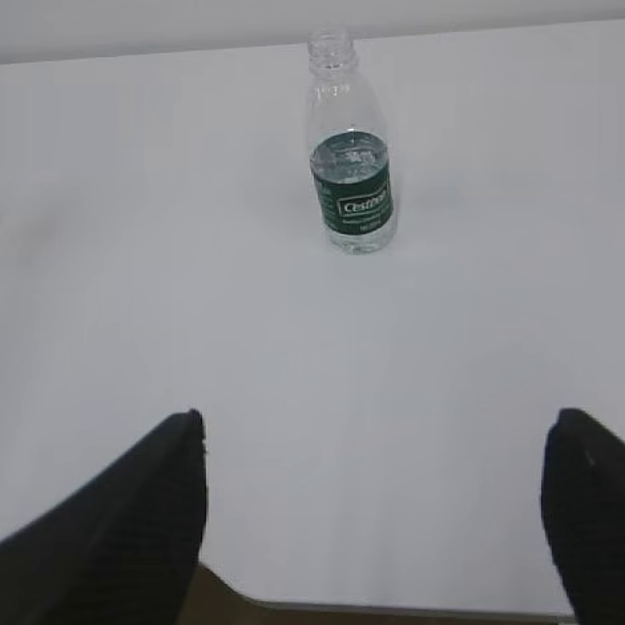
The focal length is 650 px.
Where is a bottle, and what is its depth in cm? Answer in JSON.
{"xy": [349, 172], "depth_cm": 46.1}
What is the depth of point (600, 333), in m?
0.458
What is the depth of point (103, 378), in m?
0.469
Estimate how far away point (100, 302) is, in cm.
51.5
